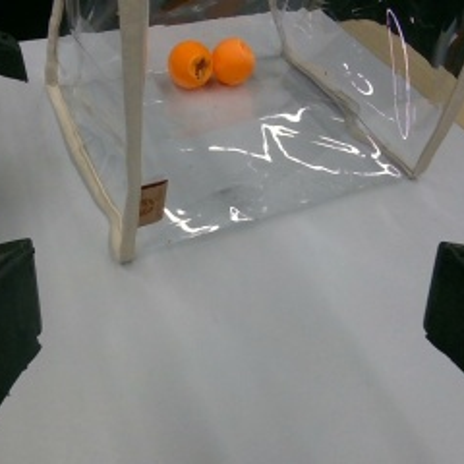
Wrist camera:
How wide should I open the fingers to get around the orange ball at (190, 57)? (Unit: mm)
38

